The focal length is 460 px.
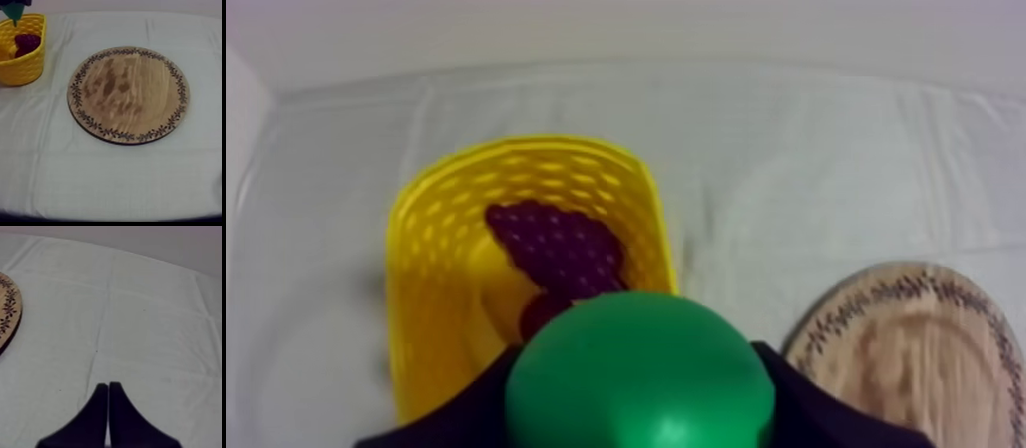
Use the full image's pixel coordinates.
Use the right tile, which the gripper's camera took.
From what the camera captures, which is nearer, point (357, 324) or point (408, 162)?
point (357, 324)

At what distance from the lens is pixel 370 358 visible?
1.244 ft

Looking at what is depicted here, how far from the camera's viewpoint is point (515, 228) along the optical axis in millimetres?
370

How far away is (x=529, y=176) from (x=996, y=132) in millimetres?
618

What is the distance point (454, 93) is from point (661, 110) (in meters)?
0.23

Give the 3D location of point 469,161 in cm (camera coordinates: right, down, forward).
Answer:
(-11.5, -5.0, 32.6)

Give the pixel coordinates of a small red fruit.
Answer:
[542, 317]

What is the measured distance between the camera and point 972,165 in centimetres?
46.6

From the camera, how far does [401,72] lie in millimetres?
482

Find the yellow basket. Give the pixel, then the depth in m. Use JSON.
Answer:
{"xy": [427, 274], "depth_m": 0.325}

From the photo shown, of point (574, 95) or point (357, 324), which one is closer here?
point (357, 324)

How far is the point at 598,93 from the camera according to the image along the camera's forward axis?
1.533 feet

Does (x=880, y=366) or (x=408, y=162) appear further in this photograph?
(x=408, y=162)

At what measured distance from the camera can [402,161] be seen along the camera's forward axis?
0.44m

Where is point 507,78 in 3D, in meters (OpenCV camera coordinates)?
(-0.128, -0.162, 0.473)

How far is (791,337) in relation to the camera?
1.286 ft

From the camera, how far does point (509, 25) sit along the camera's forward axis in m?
0.45

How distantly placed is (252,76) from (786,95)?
689mm

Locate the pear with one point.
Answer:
(640, 372)

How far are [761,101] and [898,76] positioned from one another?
0.21 meters
